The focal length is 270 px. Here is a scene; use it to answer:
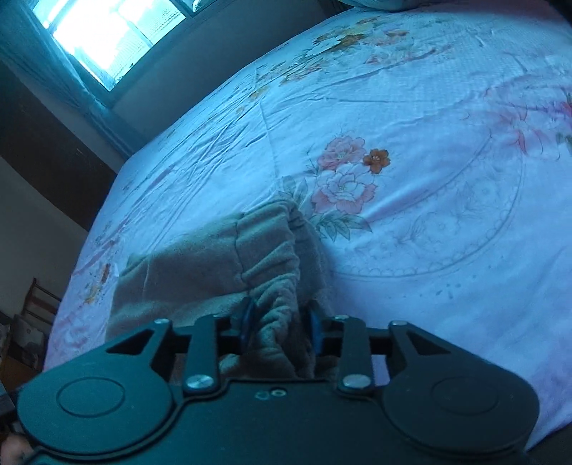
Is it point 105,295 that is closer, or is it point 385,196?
point 385,196

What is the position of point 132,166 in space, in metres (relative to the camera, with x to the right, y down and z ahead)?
(-0.748, -0.396, 1.157)

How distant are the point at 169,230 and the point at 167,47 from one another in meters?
1.551

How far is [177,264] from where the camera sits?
0.185m

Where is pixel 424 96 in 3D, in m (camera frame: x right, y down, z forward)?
(0.175, -0.180, 0.252)

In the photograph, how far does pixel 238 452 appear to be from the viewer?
3.7cm

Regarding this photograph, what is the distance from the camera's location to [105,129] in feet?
4.551

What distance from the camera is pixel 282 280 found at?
14.7cm

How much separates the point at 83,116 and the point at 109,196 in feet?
2.890

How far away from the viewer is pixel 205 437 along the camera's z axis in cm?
4.0

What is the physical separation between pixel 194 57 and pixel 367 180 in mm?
1658

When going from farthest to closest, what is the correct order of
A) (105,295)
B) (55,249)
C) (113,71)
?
1. (55,249)
2. (113,71)
3. (105,295)

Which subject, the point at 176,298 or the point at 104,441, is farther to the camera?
the point at 176,298

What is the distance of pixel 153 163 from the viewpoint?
86.1cm

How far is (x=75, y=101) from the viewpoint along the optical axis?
120.2 cm

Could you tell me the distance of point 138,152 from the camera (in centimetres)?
131.2

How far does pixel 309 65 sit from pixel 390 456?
67.4 centimetres

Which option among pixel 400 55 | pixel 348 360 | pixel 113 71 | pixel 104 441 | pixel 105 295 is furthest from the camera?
pixel 113 71

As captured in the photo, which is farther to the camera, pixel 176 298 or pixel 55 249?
pixel 55 249

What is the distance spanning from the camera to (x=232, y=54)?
132.4 centimetres

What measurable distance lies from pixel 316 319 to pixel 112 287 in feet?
1.746

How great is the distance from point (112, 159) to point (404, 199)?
217.6cm

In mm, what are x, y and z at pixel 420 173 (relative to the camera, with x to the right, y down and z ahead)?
(122, -62, 203)
